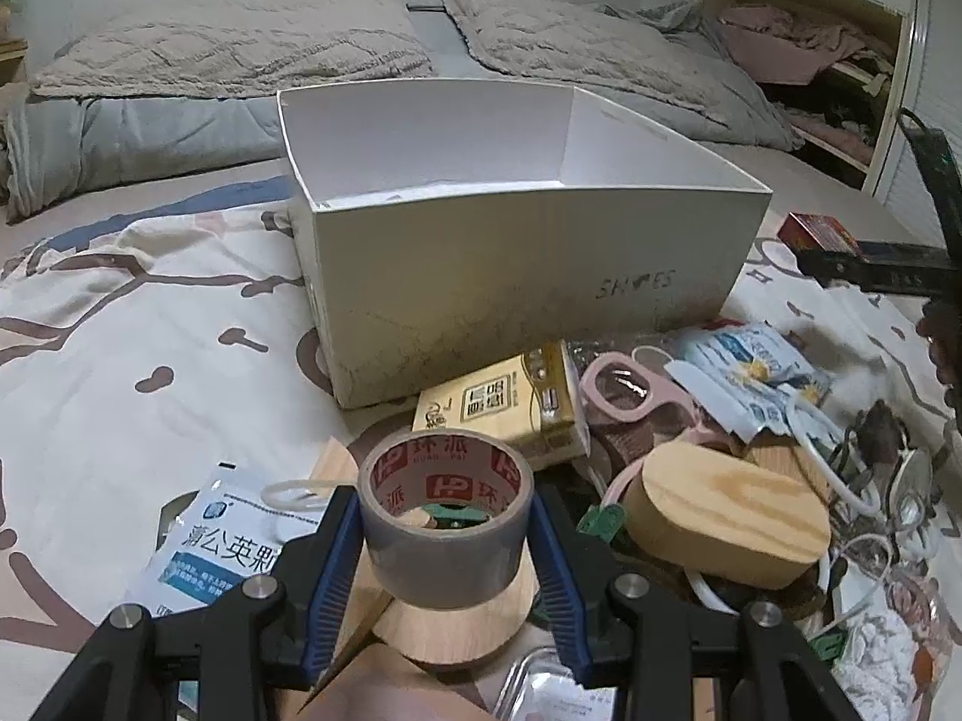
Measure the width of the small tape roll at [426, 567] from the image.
3.9 centimeters
